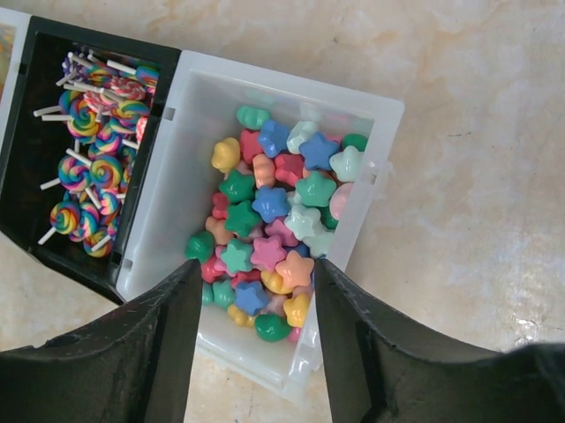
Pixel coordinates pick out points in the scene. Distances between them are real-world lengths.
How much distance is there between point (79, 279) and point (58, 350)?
248 mm

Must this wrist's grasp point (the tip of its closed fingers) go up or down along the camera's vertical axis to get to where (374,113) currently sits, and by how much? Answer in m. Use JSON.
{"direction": "up", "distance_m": 0.066}

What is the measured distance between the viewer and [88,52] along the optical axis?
25.7 cm

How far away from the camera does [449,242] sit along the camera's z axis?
0.774 feet

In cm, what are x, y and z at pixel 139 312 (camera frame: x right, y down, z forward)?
(-3.4, 2.4, 9.0)

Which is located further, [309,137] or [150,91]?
[150,91]

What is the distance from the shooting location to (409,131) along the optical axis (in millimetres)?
243

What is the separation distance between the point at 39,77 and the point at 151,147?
0.368ft

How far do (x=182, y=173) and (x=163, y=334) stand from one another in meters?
0.154

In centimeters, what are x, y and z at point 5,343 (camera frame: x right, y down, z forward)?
(-27.4, 13.1, 36.3)

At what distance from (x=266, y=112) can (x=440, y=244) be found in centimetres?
13.6

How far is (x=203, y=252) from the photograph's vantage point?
259 mm

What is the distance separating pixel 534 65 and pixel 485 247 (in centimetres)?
10.7

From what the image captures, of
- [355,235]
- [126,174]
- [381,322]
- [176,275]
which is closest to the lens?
[381,322]

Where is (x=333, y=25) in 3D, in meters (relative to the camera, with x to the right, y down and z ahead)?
(0.034, -0.125, 0.258)

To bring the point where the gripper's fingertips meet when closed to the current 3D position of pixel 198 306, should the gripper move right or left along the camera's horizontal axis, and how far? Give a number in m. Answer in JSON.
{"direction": "left", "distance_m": 0.020}

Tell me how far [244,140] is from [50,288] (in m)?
0.240

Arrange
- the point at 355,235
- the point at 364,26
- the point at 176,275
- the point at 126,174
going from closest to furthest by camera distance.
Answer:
the point at 176,275
the point at 355,235
the point at 364,26
the point at 126,174

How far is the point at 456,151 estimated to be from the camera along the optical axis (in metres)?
0.234

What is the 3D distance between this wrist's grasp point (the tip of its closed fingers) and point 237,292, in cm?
11.1

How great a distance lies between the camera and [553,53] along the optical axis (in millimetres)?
218

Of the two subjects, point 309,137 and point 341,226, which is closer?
point 341,226

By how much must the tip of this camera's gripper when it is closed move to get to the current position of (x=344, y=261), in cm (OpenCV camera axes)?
(3.8, 0.2, 3.1)

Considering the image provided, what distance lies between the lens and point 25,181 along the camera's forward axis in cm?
26.7

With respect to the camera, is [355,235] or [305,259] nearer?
[355,235]

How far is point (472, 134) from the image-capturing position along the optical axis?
23.2 centimetres

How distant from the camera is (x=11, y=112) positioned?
0.811 ft
